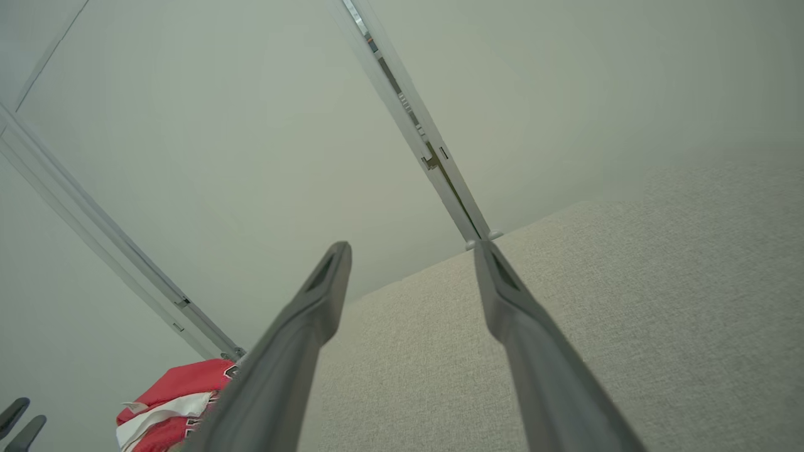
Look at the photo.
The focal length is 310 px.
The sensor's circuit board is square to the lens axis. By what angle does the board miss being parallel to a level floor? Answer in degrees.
Roughly 72 degrees
